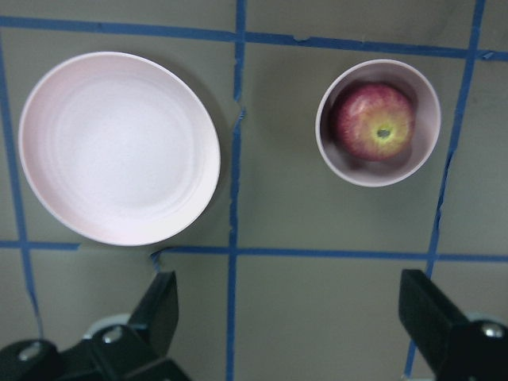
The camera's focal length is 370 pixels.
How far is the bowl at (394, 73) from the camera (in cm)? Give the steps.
Real span ≈ 12.1 cm
Edge pixels: (331, 169), (424, 77)
Apparent span = √((424 − 331)² + (169 − 77)²) = 131 px
Depth = focal length × real span / apparent span = 370 × 12.1 / 131 = 34.2 cm
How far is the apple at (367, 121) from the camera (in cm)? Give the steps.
Real span ≈ 7.4 cm
Edge pixels: (332, 121), (413, 121)
Apparent span = 413 − 332 = 81 px
Depth = focal length × real span / apparent span = 370 × 7.4 / 81 = 33.8 cm
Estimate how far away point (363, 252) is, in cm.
44.8
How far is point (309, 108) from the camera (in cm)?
39.7
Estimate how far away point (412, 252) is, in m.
0.451
